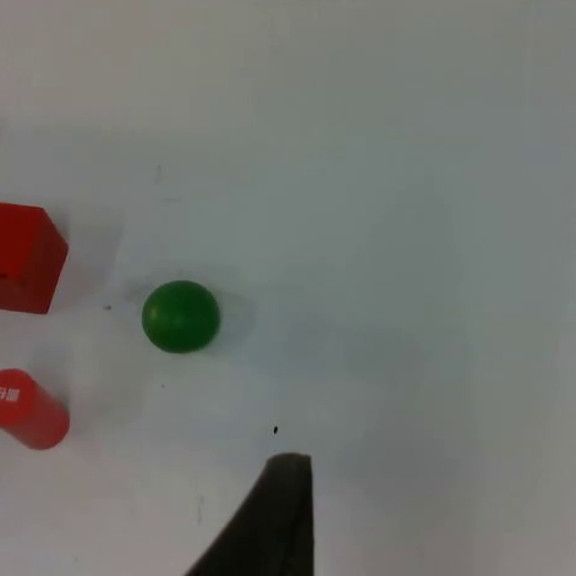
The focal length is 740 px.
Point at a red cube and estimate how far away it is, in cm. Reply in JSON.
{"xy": [4, 257], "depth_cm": 41.7}
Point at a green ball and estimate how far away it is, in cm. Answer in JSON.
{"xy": [181, 314], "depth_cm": 41.8}
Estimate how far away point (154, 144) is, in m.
0.514
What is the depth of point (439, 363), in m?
0.452
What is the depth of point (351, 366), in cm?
44.9
